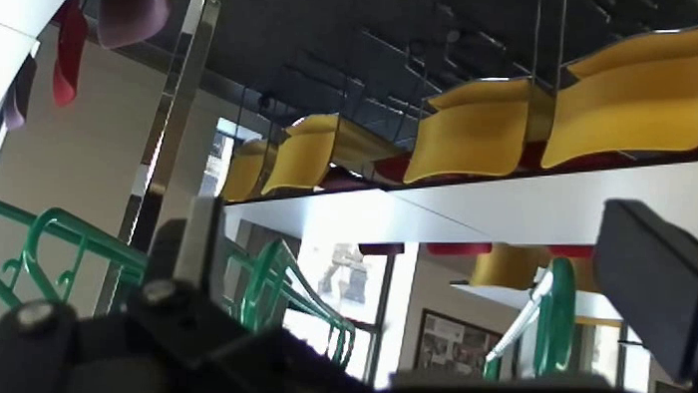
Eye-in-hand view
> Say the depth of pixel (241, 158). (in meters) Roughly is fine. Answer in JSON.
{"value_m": 3.7}
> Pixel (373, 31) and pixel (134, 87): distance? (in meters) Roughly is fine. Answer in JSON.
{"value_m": 1.7}
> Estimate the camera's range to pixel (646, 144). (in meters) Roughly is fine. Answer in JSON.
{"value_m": 1.7}
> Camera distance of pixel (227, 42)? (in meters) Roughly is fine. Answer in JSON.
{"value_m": 3.4}
